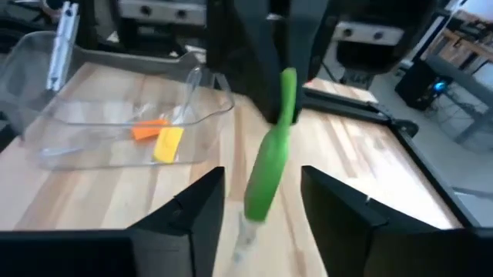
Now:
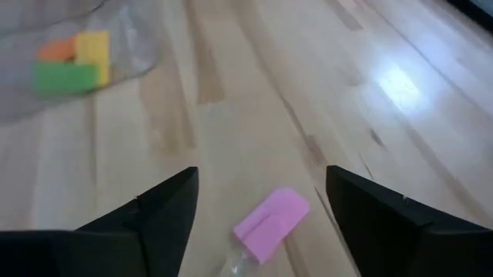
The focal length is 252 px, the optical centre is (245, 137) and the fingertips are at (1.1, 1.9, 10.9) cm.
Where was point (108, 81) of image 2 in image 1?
[172, 160]
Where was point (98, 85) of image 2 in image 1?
[165, 161]
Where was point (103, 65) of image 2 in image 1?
[172, 149]
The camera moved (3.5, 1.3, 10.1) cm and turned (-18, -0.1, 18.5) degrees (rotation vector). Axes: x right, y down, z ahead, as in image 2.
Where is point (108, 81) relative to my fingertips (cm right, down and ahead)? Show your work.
In image 1: (172, 160)
Lens distortion: small
With the camera's turn undone = (172, 160) rotated by (18, 0.1, -18.5) degrees = (170, 104)
Disparity in x = 170 − 108 = 62 px
Pixels from centre = 170 − 245 = -75 px
Depth = (focal length × move right − pixels from centre × move ahead) ÷ disparity = (252 × 3.5 − (-75) × 10.1) ÷ 62 = (882 − (-757.5)) ÷ 62 = 1639.5 ÷ 62 = 26.4 cm
Right of the camera ≈ -14.5 cm
Down from the camera ≈ -6.0 cm
From the fingertips = (right, down, depth) − fingertips = (-14.5, -6.0, 26.4) − (1.1, 1.9, 10.9) = (-15.6, -7.9, 15.5) cm
Would the fingertips close on that exact spot? no
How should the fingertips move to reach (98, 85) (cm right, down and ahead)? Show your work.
In image 1: (165, 161)
Lens distortion: small
With the camera's turn undone = (165, 161) rotated by (18, 0.1, -18.5) degrees = (164, 107)
Disparity in x = 164 − 98 = 66 px
Pixels from centre = 164 − 245 = -81 px
Depth = (focal length × move right − pixels from centre × move ahead) ÷ disparity = (252 × 3.5 − (-81) × 10.1) ÷ 66 = (882 − (-818.1)) ÷ 66 = 1700.1 ÷ 66 = 25.8 cm
Right of the camera ≈ -15.2 cm
Down from the camera ≈ -5.4 cm
From the fingertips = (right, down, depth) − fingertips = (-15.2, -5.4, 25.8) − (1.1, 1.9, 10.9) = (-16.3, -7.3, 14.9) cm
Would the fingertips close on that exact spot? no
